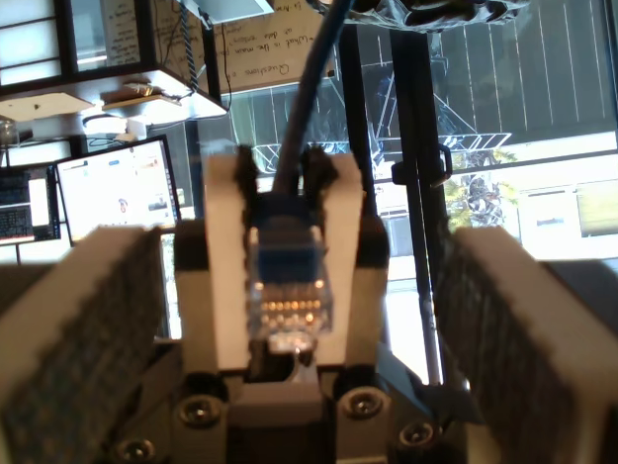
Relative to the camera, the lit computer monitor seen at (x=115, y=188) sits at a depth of 199 centimeters.
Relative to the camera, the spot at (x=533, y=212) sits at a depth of 311 centimeters.
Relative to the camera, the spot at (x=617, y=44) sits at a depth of 288 centimeters.
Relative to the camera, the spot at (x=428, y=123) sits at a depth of 239 centimeters.
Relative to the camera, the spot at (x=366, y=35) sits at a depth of 275 centimeters.
